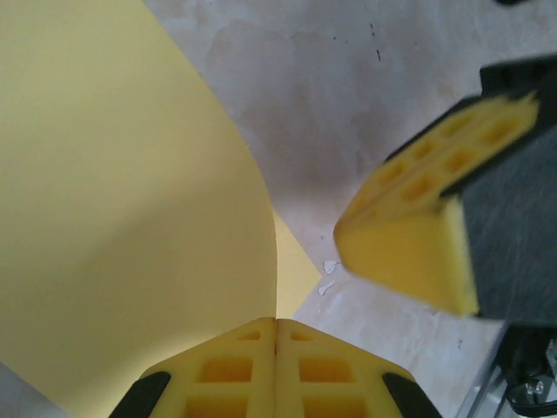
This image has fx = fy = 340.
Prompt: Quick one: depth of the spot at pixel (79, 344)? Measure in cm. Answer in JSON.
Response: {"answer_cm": 11}

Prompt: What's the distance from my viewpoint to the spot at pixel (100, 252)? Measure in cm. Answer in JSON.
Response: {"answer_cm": 11}

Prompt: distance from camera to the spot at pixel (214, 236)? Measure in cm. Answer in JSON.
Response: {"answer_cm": 13}

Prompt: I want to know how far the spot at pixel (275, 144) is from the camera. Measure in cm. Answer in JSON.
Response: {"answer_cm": 15}

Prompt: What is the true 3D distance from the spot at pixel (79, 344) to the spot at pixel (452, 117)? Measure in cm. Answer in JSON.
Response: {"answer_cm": 14}

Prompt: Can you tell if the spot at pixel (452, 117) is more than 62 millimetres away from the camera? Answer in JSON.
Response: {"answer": true}

